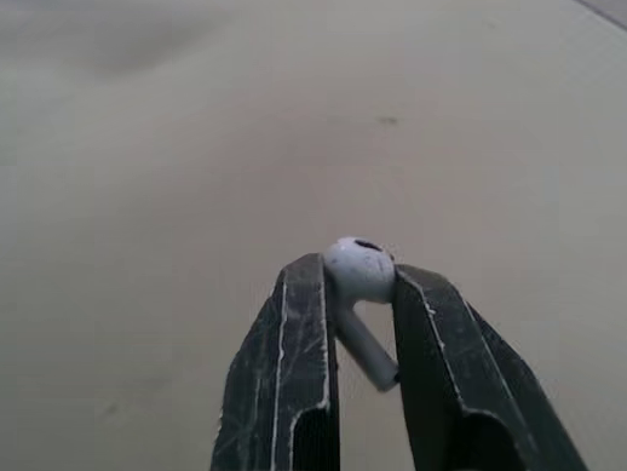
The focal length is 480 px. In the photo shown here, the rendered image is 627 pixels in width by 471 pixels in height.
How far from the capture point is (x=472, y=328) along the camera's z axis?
7.0 centimetres

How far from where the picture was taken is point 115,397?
0.11 meters

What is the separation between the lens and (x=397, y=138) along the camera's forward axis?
156mm

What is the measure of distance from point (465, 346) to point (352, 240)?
0.04 metres

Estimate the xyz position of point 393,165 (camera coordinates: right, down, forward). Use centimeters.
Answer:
(2.6, -2.3, 15.1)

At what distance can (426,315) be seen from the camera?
73 millimetres

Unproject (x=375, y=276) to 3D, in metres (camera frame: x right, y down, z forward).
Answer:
(0.012, 0.008, 0.090)

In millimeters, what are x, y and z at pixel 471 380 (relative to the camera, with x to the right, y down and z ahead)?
(21, 19, 61)

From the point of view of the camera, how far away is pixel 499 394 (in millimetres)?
60

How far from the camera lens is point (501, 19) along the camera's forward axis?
18.8cm

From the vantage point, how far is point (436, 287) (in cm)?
8.0

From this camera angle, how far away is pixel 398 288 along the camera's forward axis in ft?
0.29

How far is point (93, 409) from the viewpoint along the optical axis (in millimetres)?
112

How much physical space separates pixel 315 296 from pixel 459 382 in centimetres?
2.7

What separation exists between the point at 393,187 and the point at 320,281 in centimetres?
7.1
